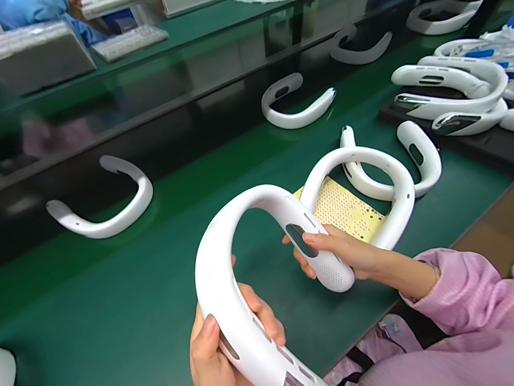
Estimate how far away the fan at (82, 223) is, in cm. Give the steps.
Opposite edges: (69, 230), (141, 170)
Physical size ~ 22.1 cm
Size in the image = sqrt((141 - 69)**2 + (230 - 170)**2) = 94 px
Focal length ~ 220 px
Depth = focal length * physical size / size in the image = 220 * 22.1 / 94 = 51.7 cm
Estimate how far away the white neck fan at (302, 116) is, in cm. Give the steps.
Opposite edges: (261, 99), (333, 99)
Physical size ~ 21.8 cm
Size in the image = 333 - 261 = 72 px
Depth = focal length * physical size / size in the image = 220 * 21.8 / 72 = 66.6 cm
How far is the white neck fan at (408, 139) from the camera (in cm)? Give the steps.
Opposite edges: (343, 166), (442, 166)
Physical size ~ 22.1 cm
Size in the image = 442 - 343 = 99 px
Depth = focal length * physical size / size in the image = 220 * 22.1 / 99 = 49.1 cm
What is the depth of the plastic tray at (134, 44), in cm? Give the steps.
Opposite edges: (100, 56), (164, 30)
Physical size ~ 34.3 cm
Size in the image = sqrt((164 - 100)**2 + (56 - 30)**2) = 69 px
Depth = focal length * physical size / size in the image = 220 * 34.3 / 69 = 109.4 cm
